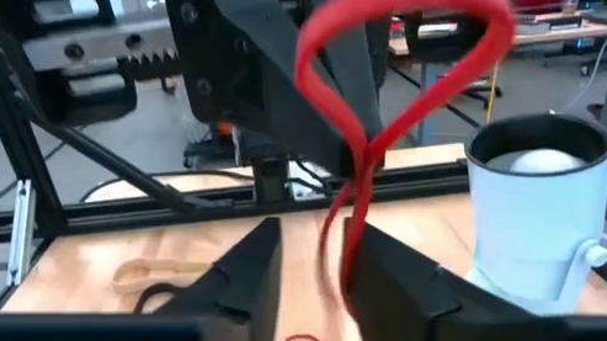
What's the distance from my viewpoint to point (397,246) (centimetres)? Approximately 8.7 centimetres.
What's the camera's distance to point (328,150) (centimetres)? Approximately 9.2 centimetres.
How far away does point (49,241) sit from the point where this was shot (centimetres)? It's about 60.3 centimetres away.
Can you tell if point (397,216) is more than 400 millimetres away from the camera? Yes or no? yes
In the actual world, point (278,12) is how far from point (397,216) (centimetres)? 52.8 centimetres or so.
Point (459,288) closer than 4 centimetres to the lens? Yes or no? no
